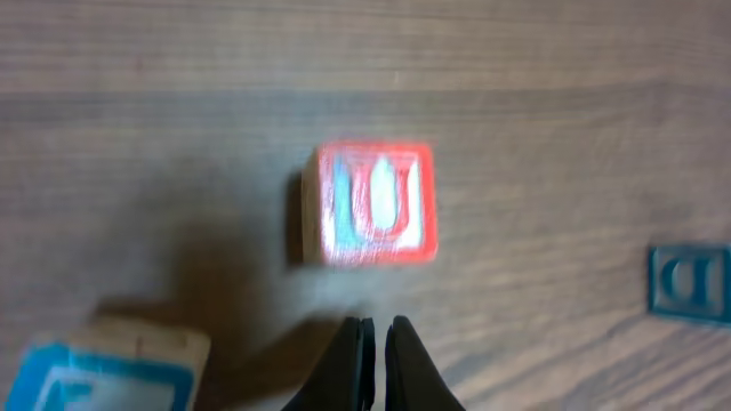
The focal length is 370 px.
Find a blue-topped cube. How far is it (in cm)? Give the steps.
Position in the image: (689, 272)
Edge pixels: (689, 244), (689, 320)
Span in the image = 320 - 244 = 76 px
True span ≈ 2.7 cm
Distance = focal length * true span / span in the image = 370 * 2.7 / 76 = 13.1 cm
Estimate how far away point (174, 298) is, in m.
0.10
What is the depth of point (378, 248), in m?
0.09
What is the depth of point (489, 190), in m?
0.13
